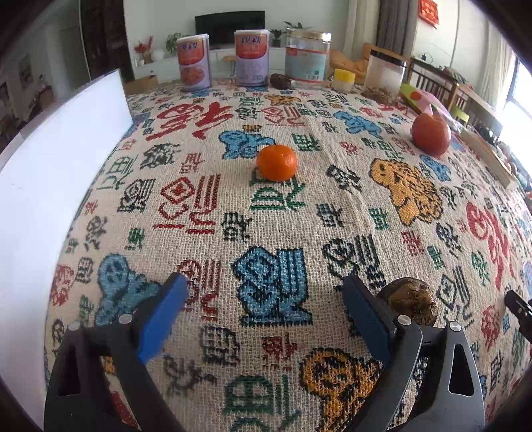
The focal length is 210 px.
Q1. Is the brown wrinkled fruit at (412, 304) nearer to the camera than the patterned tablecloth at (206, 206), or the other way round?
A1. brown wrinkled fruit

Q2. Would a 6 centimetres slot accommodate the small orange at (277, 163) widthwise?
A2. yes

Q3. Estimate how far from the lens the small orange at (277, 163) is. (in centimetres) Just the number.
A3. 15.3

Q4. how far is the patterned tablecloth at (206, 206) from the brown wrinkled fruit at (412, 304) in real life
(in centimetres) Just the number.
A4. 15.0

